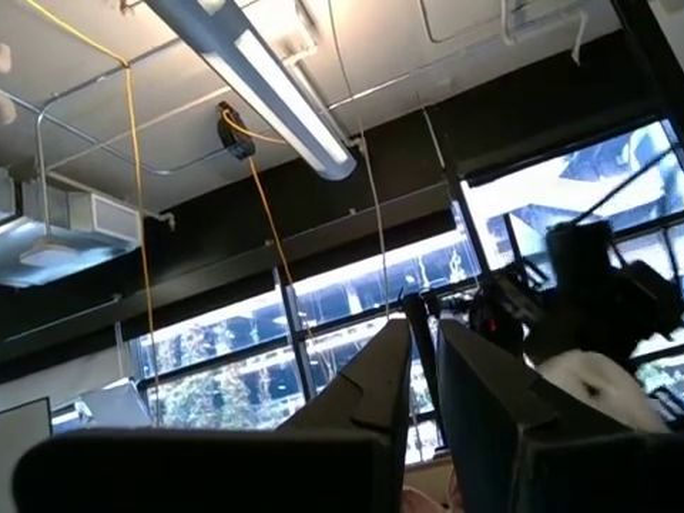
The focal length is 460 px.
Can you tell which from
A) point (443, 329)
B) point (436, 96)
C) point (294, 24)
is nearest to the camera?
point (443, 329)

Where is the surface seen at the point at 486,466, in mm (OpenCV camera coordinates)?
(22, 32, 67)

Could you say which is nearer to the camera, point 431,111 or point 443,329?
point 443,329

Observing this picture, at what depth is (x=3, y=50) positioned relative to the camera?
220.3 cm

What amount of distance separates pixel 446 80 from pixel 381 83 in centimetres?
46.2

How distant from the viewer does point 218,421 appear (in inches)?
136.65

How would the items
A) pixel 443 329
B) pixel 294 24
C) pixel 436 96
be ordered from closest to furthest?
1. pixel 443 329
2. pixel 294 24
3. pixel 436 96

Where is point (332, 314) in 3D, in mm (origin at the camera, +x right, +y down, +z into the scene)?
(-64, 425, 3398)

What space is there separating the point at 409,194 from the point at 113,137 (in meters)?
1.97

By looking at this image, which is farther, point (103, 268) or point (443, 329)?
point (103, 268)

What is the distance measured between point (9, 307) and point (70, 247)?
1.31m

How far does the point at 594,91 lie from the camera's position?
295.0 cm

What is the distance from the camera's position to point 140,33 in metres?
2.40

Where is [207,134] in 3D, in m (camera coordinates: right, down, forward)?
(-0.902, -0.819, 3.161)

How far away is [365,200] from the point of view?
331.5 cm

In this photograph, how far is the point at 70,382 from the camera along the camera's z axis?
3727 mm

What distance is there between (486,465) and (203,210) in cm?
382.0

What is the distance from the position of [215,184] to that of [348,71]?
1.43 meters

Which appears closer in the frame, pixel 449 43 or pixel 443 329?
pixel 443 329

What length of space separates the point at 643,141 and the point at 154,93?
3.06 meters

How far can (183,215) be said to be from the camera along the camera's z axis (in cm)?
374.3

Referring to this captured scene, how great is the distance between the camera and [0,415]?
11.668 feet

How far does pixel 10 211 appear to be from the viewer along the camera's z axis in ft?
9.79
